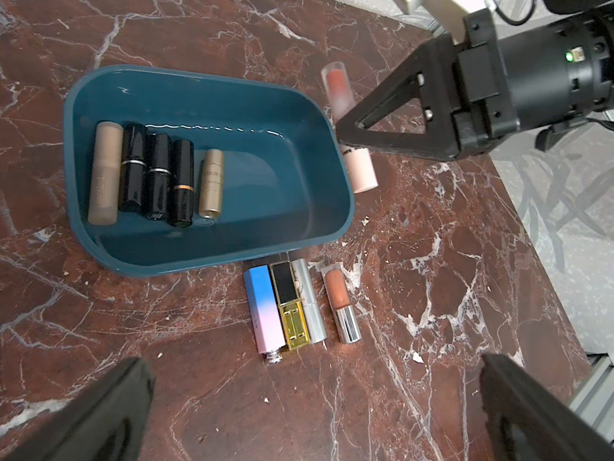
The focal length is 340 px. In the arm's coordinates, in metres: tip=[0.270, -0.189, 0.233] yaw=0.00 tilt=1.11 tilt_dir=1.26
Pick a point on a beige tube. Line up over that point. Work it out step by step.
Beige tube: at (109, 139)
Spot straight below the gripper: (159, 393)
Error right in the image: about -0.085 m
Error up in the image: about 0.176 m
Image right, in the arm's axes = (cos(yaw), sin(yaw)) = (cos(0.00), sin(0.00)) = (1.000, 0.000)
Image up, in the arm's axes = (-sin(yaw), cos(yaw)) = (0.000, 1.000)
Move = error right * image right + error up * image up = -0.085 * (1.000, 0.000) + 0.176 * (0.000, 1.000) = (-0.085, 0.176) m
New position = tip + move = (0.270, -0.189) + (-0.085, 0.176) = (0.185, -0.013) m
Length of the move = sqrt((-0.085)^2 + 0.176^2) = 0.195 m
Lined up to begin with (within 0.02 m)? 0.195 >= 0.02, so no
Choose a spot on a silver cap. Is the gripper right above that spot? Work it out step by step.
Silver cap: at (347, 325)
Spot straight below the gripper: (159, 393)
Error right in the image: about 0.166 m
Error up in the image: about 0.058 m
Image right, in the arm's axes = (cos(yaw), sin(yaw)) = (cos(0.00), sin(0.00)) = (1.000, 0.000)
Image up, in the arm's axes = (-sin(yaw), cos(yaw)) = (0.000, 1.000)
Move = error right * image right + error up * image up = 0.166 * (1.000, 0.000) + 0.058 * (0.000, 1.000) = (0.166, 0.058) m
New position = tip + move = (0.270, -0.189) + (0.166, 0.058) = (0.436, -0.131) m
Length of the move = sqrt(0.166^2 + 0.058^2) = 0.176 m
Lined up (within 0.02 m)? 0.176 >= 0.02, so no
